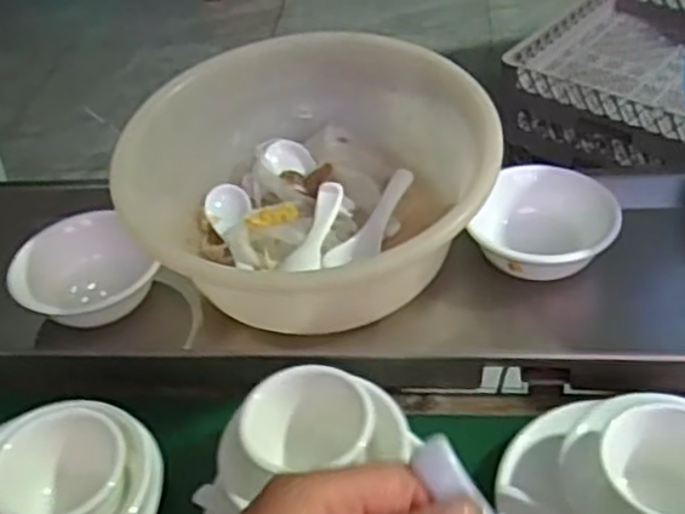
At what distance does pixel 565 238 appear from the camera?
600mm

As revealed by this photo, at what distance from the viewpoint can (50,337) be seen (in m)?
0.58

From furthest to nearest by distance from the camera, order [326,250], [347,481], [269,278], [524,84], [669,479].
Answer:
[524,84]
[326,250]
[269,278]
[669,479]
[347,481]

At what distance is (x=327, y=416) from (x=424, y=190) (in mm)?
228

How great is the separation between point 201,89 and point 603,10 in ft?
4.68

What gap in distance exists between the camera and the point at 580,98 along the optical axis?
1.49 metres

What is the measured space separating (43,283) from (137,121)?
0.14 metres

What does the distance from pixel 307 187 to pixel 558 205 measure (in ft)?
0.65

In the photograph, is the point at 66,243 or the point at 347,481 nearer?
the point at 347,481

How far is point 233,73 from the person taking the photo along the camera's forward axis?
0.63 meters

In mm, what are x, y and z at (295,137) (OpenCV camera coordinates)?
(-41, -102, 672)

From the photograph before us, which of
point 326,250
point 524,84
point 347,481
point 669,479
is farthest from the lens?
point 524,84

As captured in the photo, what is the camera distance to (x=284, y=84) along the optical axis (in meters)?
0.65

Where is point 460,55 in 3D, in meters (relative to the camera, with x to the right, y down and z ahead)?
(0.397, -0.683, 2.662)

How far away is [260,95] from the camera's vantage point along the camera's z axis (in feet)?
2.12

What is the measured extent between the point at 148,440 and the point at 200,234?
18.9cm

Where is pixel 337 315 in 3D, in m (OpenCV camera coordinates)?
(-0.004, 0.042, 0.559)

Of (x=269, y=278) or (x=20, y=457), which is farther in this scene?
(x=269, y=278)

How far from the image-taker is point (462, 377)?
555 millimetres

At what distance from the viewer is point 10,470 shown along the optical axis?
0.46 meters

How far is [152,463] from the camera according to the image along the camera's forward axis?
0.50 meters

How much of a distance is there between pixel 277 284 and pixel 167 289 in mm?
127
